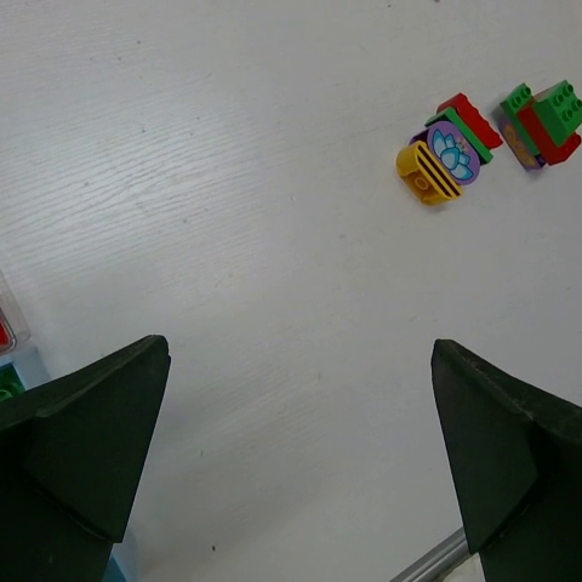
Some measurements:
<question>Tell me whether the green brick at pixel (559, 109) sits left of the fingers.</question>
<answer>No.</answer>
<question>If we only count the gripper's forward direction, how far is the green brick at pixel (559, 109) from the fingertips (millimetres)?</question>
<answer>320 mm.</answer>
